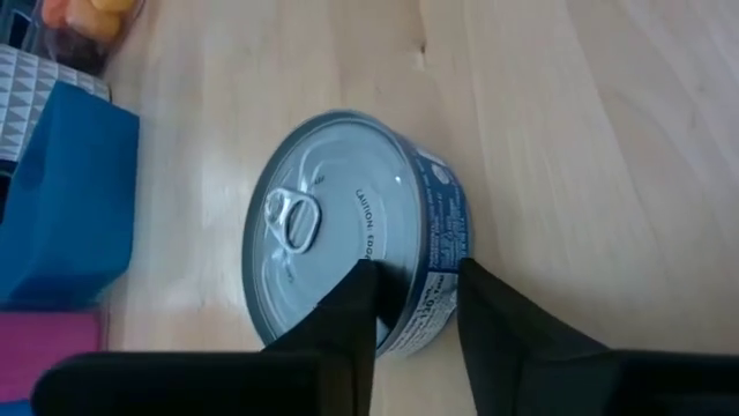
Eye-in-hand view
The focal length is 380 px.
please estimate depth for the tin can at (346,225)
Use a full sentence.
The camera sees the tin can at (346,225) at a depth of 10.8 cm.
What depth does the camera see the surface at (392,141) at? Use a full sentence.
The surface at (392,141) lies at roughly 10.1 cm from the camera.
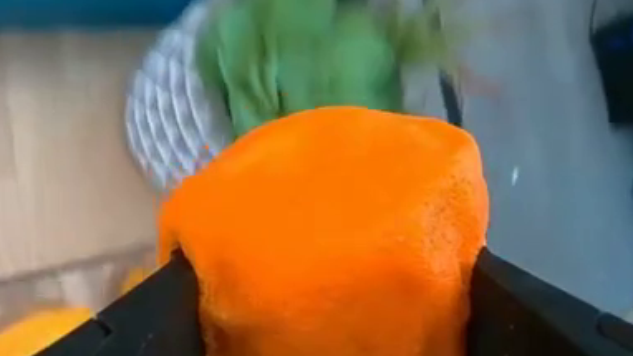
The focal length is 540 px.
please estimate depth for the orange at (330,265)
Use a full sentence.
The camera sees the orange at (330,265) at a depth of 8.8 cm.
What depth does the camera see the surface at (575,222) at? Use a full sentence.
The surface at (575,222) lies at roughly 247.7 cm from the camera.
